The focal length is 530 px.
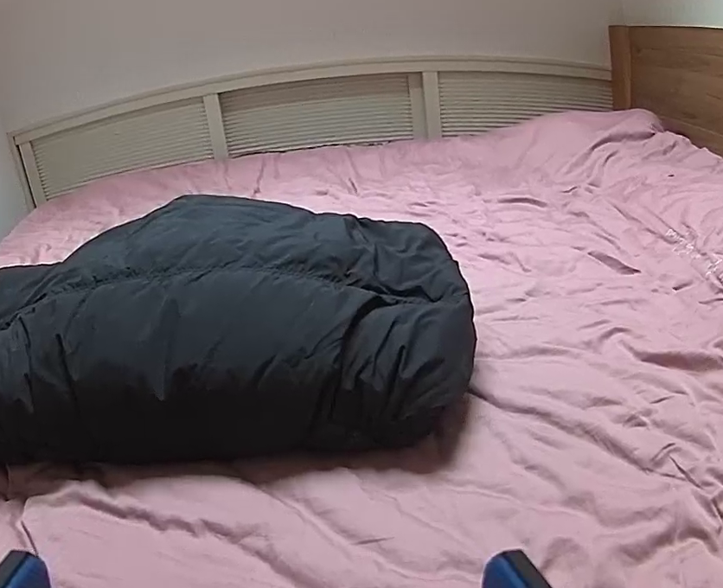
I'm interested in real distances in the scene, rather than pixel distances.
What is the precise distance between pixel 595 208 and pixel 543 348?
550 millimetres

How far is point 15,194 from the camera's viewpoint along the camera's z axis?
5.526 ft

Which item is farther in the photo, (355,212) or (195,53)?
(195,53)

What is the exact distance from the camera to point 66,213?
1315mm

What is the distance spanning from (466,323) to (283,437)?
0.674 feet

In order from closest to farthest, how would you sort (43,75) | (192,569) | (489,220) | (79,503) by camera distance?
(192,569), (79,503), (489,220), (43,75)

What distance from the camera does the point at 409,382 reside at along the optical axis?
1.404 feet

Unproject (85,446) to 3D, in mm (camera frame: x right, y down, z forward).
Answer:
(-249, 133, 417)

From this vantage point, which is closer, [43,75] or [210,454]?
[210,454]

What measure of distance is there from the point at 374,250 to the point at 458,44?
4.649 ft

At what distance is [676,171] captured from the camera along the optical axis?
1.057 m

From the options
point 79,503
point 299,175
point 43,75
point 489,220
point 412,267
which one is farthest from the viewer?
point 43,75

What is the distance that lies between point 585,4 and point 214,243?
5.928 ft

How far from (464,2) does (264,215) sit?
1465 millimetres

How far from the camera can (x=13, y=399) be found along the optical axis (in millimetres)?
403

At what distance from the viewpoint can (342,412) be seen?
43.5cm

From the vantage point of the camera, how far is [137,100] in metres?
1.678

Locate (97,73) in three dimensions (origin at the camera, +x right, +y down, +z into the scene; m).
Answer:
(-0.886, -0.842, 1.620)

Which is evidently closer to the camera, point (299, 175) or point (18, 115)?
point (299, 175)

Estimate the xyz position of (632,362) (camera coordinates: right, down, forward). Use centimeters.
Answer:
(31.1, 6.2, 54.4)

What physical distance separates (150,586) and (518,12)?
6.354 ft

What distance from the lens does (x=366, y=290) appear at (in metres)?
0.527

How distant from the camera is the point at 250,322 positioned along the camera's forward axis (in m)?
0.445
